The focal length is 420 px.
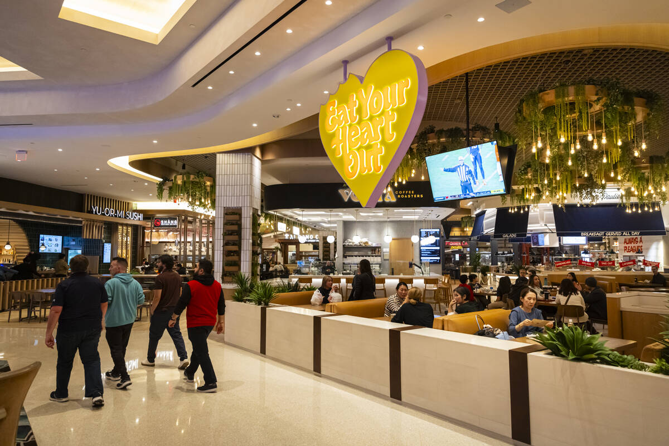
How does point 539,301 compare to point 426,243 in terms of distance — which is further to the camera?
point 426,243

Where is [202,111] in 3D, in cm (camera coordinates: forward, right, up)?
(819, -259, 217)

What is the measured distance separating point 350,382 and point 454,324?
138 cm

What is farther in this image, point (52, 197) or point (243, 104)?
point (52, 197)

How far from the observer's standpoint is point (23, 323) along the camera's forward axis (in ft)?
31.6

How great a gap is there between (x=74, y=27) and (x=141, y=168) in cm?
767

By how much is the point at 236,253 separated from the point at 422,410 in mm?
7703

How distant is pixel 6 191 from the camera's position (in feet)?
43.3

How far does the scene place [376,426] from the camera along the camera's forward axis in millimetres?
3779

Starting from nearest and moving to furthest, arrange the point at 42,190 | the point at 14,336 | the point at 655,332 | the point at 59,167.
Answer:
the point at 655,332, the point at 14,336, the point at 59,167, the point at 42,190

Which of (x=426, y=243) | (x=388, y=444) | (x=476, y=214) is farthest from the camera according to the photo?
(x=476, y=214)

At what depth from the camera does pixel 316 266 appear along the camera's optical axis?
1534cm

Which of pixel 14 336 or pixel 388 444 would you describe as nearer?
pixel 388 444

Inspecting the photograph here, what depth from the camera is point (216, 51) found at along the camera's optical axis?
556 cm

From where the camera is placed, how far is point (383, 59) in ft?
13.4

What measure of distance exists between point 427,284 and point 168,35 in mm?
9909

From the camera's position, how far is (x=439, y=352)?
3930mm

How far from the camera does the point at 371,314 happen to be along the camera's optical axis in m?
7.13

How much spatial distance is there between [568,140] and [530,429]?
18.9 ft

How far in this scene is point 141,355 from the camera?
21.3 ft

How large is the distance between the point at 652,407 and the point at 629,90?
5.23 metres

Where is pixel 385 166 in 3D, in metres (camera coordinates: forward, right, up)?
(3.82, 0.46, 0.51)

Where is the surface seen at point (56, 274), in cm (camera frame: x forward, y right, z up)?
(1304, -866, -159)
